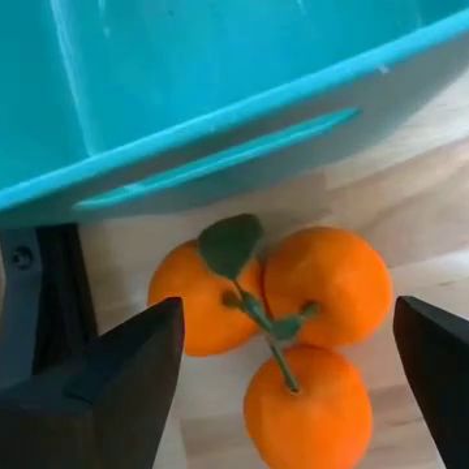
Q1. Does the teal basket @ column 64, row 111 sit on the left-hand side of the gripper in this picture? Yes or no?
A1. yes

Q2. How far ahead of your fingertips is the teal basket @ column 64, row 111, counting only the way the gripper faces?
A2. 9.3 centimeters

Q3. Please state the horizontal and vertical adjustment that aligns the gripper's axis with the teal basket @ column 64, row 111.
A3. left: 9.2 centimeters, up: 4.5 centimeters

